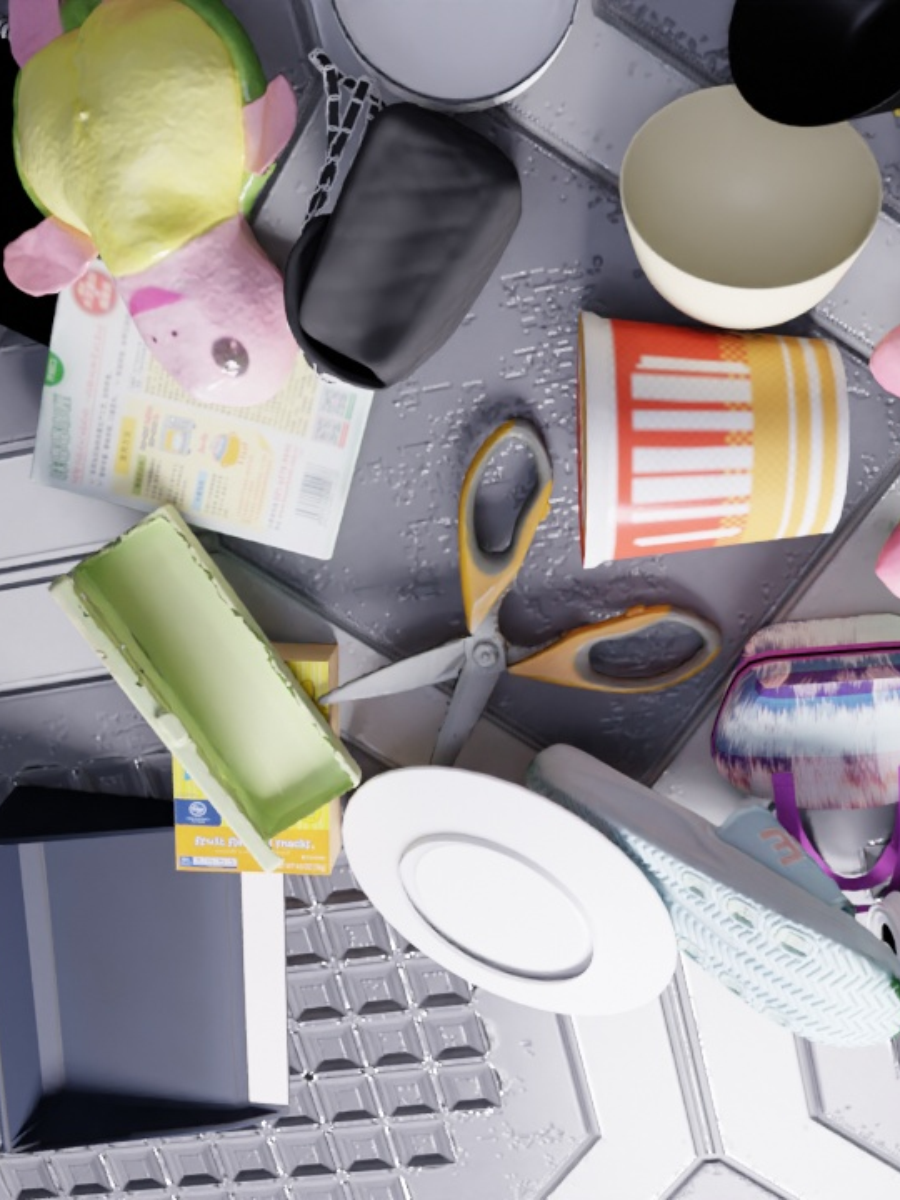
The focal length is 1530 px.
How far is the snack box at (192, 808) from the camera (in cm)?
87.7
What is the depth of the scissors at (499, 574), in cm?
83.4
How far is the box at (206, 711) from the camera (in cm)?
81.6
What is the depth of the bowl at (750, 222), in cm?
72.2
